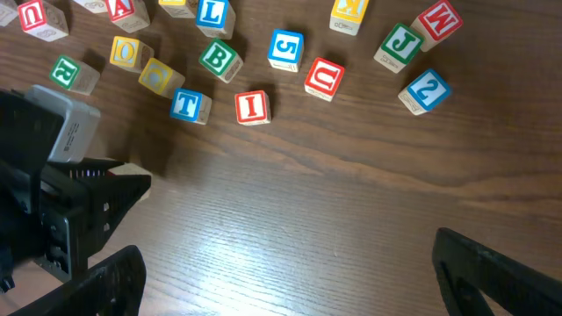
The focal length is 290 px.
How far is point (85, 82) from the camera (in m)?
0.32
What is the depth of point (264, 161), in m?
0.31
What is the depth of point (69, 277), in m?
0.20
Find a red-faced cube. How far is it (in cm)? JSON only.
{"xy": [252, 101], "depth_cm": 28.1}
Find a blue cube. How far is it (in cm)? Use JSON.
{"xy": [287, 40], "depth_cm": 27.6}
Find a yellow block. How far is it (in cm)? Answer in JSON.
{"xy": [156, 74], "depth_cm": 29.3}
